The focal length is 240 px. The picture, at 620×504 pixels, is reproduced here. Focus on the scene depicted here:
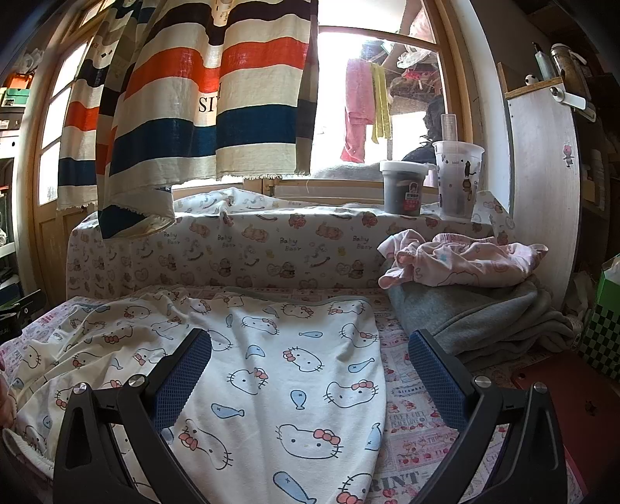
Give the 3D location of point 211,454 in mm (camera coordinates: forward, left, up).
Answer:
(119, 72, -140)

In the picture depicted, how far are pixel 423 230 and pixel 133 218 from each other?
0.566 meters

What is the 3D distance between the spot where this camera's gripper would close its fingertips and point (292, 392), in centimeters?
11.3

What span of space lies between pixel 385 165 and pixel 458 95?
1.345ft

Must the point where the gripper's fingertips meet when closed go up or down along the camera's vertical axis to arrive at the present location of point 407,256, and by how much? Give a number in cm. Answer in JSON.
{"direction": "up", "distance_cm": 4.3}

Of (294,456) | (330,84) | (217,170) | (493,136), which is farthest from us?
(330,84)

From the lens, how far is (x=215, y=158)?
1.270 feet

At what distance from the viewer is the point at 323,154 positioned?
96.4 cm

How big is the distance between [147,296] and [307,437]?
36.6cm

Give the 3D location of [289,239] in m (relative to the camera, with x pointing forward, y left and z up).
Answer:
(0.421, 0.038, 0.039)

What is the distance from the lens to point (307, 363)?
0.246 m

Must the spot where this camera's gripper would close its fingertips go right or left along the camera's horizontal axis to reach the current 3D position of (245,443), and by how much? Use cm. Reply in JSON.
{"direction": "left", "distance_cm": 5.1}

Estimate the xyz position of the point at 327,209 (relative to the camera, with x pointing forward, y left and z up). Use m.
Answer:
(0.453, -0.032, 0.101)

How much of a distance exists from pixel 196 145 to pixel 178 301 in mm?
273

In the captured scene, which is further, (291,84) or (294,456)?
(291,84)

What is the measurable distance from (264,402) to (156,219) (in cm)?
38.3

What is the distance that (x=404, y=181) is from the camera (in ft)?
1.372

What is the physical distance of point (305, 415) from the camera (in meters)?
0.173

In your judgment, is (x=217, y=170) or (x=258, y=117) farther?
(x=217, y=170)

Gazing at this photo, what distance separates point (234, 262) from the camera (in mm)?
437

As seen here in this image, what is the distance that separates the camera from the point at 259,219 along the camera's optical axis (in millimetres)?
416

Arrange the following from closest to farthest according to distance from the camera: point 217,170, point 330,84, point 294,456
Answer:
point 294,456
point 217,170
point 330,84

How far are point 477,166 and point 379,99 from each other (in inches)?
30.31

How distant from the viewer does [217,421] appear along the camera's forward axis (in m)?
0.153

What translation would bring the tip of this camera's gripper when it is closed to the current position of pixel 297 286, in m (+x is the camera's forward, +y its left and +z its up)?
(0.323, 0.025, -0.011)

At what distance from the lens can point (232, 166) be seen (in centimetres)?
34.8
